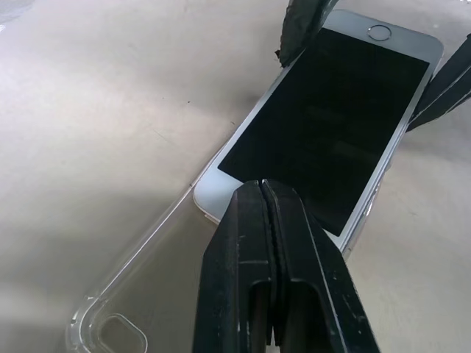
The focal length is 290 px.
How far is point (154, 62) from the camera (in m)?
0.146
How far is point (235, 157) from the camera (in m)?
0.114
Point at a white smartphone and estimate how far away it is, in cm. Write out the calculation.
Position in the image: (322, 134)
Edges: (260, 98), (389, 159)
Size in the image = √((389 - 260)² + (159 - 98)²) = 143 px
Real size ≈ 5.6 cm
Depth = focal length · real size / size in the image = 290 · 5.6 / 143 = 11.4 cm
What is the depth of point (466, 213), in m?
0.108
